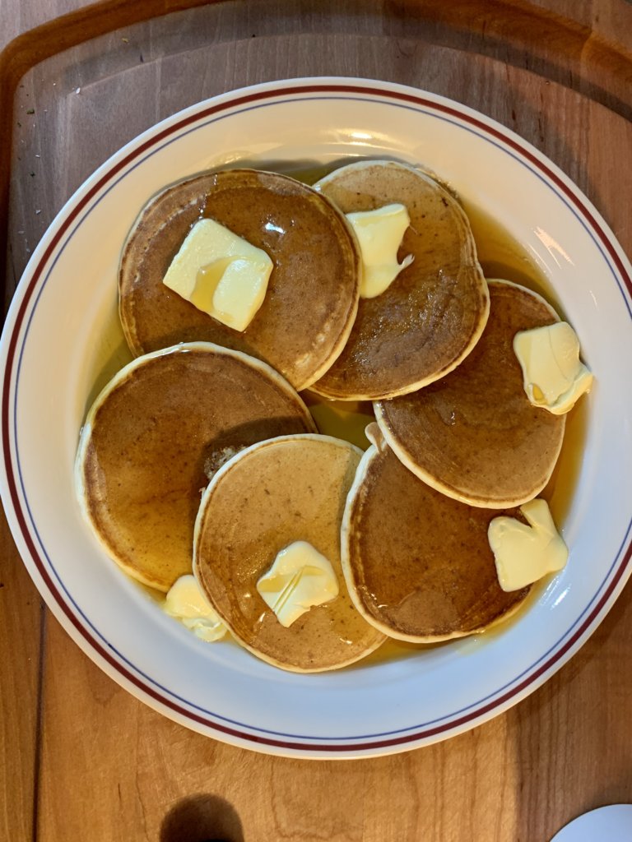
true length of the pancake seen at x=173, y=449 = 4 inches
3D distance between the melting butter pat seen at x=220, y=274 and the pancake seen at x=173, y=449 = 3 inches
